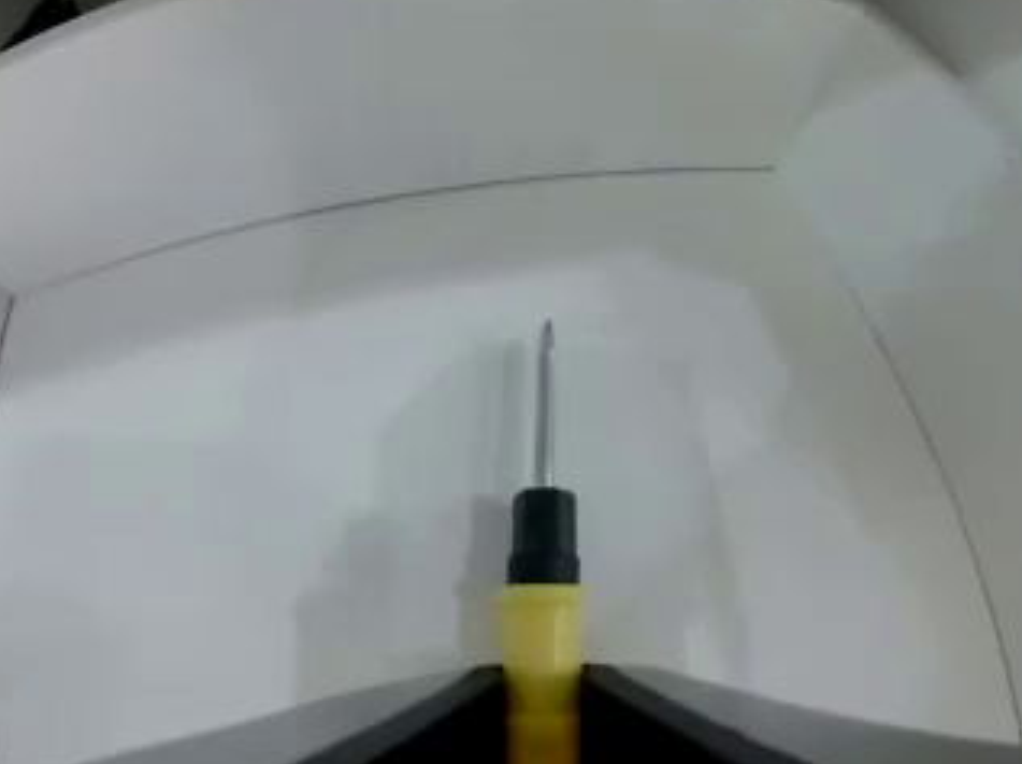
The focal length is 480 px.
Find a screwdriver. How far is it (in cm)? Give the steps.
Position in the image: (543, 575)
Opposite edges: (504, 661), (581, 660)
Size in the image = √((581 - 504)² + (661 - 660)²) = 77 px
Physical size ≈ 1.7 cm
Depth = focal length · physical size / size in the image = 480 · 1.7 / 77 = 10.6 cm
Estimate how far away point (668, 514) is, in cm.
12.3
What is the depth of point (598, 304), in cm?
14.4
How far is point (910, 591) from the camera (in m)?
0.122
